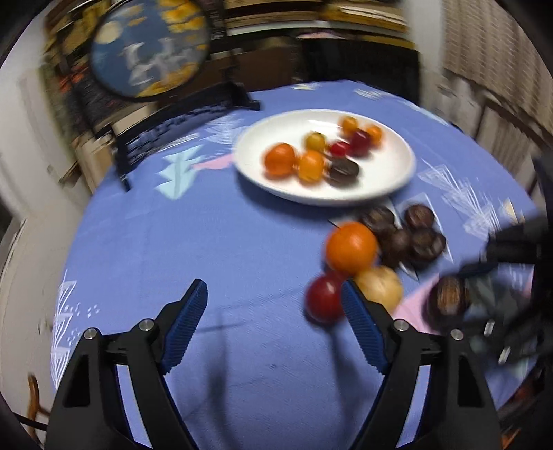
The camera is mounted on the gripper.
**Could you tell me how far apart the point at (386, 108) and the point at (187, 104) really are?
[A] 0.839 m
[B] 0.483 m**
B

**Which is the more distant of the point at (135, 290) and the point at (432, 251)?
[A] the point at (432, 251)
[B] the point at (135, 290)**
B

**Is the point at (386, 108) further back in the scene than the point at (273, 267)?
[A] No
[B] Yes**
B

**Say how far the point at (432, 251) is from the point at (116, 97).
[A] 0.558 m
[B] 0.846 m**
A

